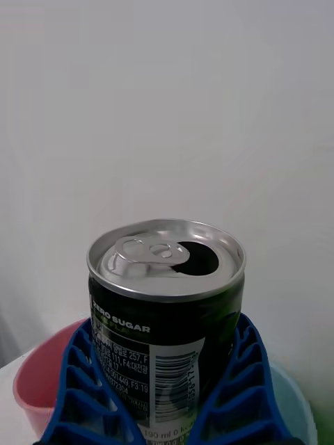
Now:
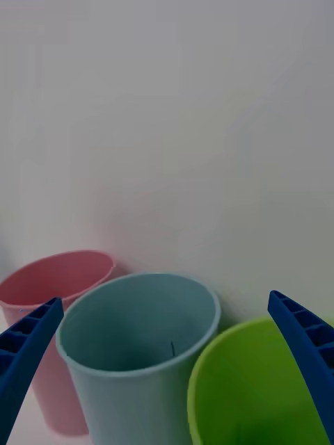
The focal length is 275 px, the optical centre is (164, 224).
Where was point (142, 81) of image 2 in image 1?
[167, 123]
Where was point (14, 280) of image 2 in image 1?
[37, 355]
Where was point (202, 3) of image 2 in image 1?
[236, 29]
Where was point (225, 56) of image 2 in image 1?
[273, 86]
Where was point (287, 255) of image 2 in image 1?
out of view
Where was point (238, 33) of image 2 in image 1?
[288, 56]
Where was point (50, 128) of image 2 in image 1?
[65, 178]
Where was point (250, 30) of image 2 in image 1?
[305, 51]
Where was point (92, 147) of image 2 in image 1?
[113, 197]
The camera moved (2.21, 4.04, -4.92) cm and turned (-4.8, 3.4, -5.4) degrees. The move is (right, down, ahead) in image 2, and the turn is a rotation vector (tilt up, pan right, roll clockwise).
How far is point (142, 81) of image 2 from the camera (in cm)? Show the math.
Match in image 1: (167, 123)
Lens distortion: small
With the camera's turn undone = (167, 123) rotated by (4.8, -3.4, 5.4) degrees = (161, 96)
Disparity in x = 161 − 142 = 19 px
Pixels from centre = 161 − 164 = -3 px
Depth = (focal length × move right − pixels from centre × move ahead) ÷ disparity = (275 × 2.21 − (-3) × (-4.92)) ÷ 19 = (607.75 − 14.76) ÷ 19 = 592.99 ÷ 19 = 31.2 cm
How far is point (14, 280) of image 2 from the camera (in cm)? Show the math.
Match in image 1: (37, 355)
Lens distortion: small
With the camera's turn undone = (37, 355) rotated by (4.8, -3.4, 5.4) degrees = (11, 318)
Disparity in y = 318 − 280 = 38 px
Pixels from centre = 318 − 224 = 94 px
Depth = (focal length × move down − pixels from centre × move ahead) ÷ disparity = (275 × 4.04 − 94 × (-4.92)) ÷ 38 = (1111 − (-462.48)) ÷ 38 = 1573.48 ÷ 38 = 41.4 cm
